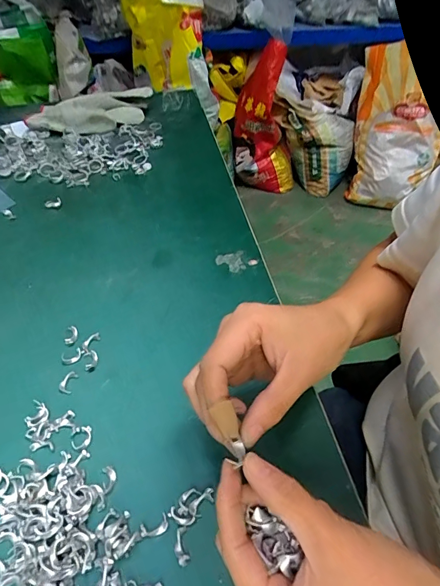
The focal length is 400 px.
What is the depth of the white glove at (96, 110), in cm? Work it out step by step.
Opposite edges: (25, 120), (144, 106)
Actual size ~ 19.4 cm
Apparent size = sqrt((144 - 25)**2 + (120 - 106)**2) = 120 px
Distance = focal length * actual size / apparent size = 400 * 19.4 / 120 = 64.7 cm
